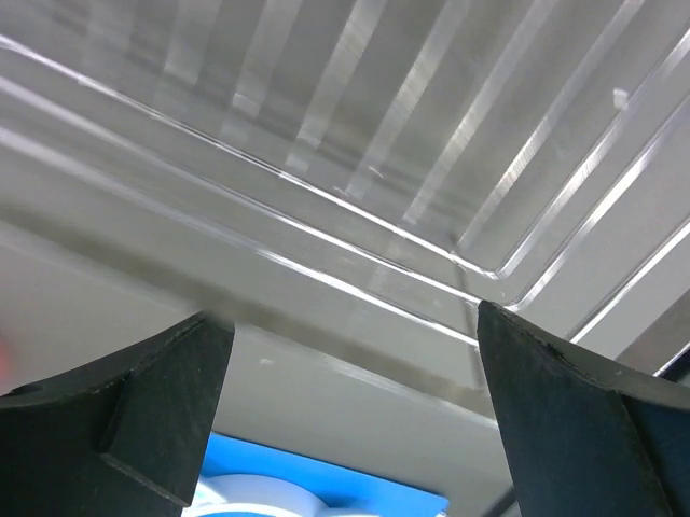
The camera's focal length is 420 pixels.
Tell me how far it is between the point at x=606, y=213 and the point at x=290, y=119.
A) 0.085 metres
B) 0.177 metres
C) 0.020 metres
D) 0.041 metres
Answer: B
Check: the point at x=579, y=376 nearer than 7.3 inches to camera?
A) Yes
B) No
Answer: A
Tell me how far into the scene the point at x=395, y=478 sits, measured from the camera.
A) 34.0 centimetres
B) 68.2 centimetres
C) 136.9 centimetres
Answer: A
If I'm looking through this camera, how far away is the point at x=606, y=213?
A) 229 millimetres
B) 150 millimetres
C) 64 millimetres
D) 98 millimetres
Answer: A
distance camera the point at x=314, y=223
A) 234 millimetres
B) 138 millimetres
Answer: A
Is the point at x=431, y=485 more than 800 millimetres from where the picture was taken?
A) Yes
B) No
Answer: B
